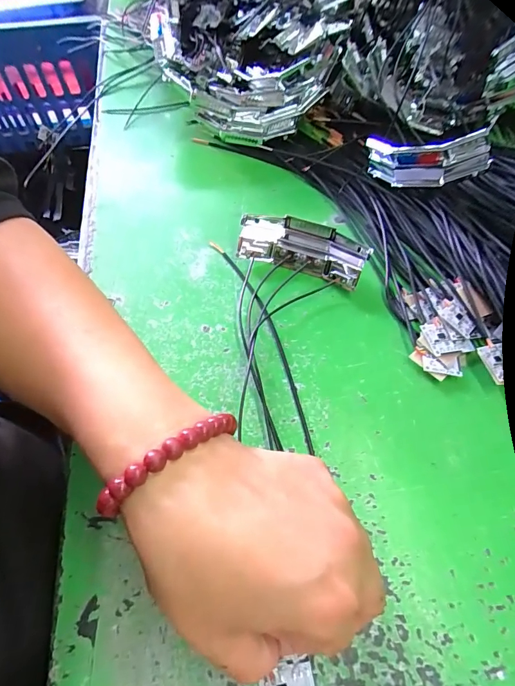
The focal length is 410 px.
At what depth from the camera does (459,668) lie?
187mm

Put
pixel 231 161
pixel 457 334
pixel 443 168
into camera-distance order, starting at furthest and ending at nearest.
pixel 231 161 > pixel 443 168 > pixel 457 334

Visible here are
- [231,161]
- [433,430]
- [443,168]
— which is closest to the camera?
[433,430]

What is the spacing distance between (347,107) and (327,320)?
257mm

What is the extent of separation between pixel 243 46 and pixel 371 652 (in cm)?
50.6

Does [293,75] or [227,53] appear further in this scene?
[227,53]

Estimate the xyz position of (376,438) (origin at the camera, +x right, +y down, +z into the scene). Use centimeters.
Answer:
(7.3, 5.8, 24.7)

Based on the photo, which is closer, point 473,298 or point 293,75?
point 473,298

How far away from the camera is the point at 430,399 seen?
0.261m

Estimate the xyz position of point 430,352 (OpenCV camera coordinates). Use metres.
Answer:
(0.115, 0.007, 0.271)

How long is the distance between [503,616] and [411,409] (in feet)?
0.365

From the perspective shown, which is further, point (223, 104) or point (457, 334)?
point (223, 104)

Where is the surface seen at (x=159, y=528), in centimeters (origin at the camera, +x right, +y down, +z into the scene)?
(-3.4, 6.4, 14.1)

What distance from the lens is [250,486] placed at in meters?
0.157

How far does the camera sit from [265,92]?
0.376m

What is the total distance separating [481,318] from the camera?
286mm

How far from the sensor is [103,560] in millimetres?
213

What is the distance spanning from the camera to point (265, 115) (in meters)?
0.389

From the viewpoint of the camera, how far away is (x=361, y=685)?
18.5cm

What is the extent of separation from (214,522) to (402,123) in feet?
1.294

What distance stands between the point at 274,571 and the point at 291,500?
27 mm

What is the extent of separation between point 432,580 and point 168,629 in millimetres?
134

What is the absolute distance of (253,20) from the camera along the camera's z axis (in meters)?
0.388
